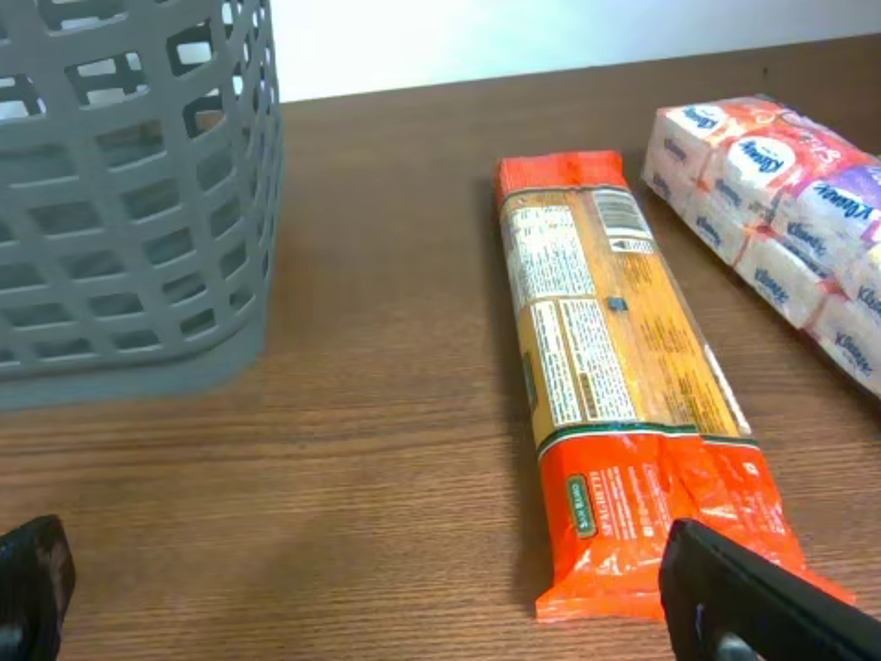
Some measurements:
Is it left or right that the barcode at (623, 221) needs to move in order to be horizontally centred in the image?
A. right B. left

B. left

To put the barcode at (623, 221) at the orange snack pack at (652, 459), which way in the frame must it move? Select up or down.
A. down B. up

A. down

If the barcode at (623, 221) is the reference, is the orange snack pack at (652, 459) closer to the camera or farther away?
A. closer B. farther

A. closer

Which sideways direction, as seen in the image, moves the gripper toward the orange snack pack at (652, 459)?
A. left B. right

B. right

